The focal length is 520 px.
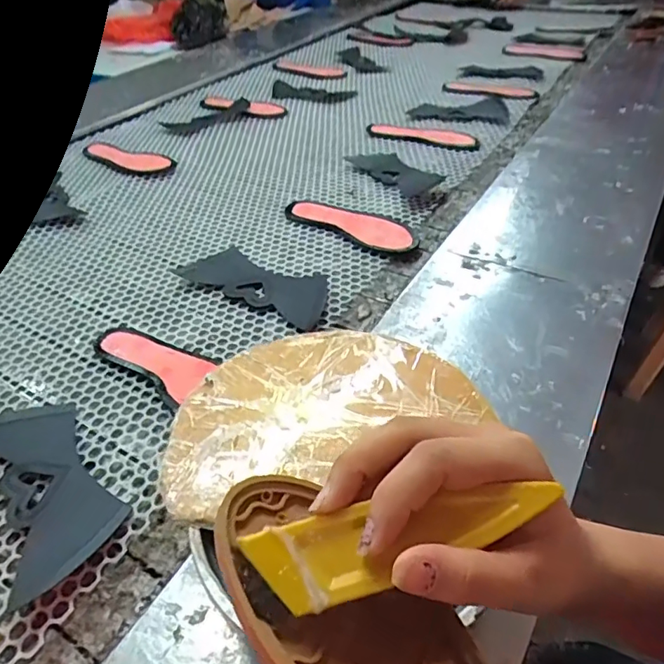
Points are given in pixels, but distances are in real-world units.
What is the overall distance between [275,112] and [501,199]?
624mm

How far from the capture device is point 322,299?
2.163 ft

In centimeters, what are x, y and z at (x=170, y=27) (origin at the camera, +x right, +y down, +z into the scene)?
(-52.3, -98.3, 168.2)

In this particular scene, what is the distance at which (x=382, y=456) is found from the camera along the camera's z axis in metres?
0.21

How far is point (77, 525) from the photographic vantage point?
1.434 ft

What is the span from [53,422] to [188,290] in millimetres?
236

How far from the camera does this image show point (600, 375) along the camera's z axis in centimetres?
50.6

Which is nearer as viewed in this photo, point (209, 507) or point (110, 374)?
point (209, 507)

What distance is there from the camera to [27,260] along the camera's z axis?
750mm

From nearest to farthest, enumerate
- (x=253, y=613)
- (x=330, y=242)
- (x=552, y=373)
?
(x=253, y=613) < (x=552, y=373) < (x=330, y=242)

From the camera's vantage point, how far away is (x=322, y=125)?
3.628 ft

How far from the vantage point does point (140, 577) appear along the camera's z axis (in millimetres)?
412

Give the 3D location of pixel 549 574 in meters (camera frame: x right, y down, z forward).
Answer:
(0.082, 0.092, 0.197)

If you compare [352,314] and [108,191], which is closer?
[352,314]

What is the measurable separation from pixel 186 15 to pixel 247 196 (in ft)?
3.83

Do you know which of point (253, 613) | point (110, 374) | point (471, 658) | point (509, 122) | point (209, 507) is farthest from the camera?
point (509, 122)

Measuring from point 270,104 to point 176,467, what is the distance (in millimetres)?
1046

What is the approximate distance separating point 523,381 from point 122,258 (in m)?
0.57

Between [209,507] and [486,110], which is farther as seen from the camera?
[486,110]

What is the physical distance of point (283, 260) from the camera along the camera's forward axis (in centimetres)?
72.6

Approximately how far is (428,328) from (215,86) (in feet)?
3.39

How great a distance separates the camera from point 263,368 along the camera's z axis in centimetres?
44.2

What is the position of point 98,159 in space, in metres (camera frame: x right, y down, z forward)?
(-0.446, -0.329, 0.995)
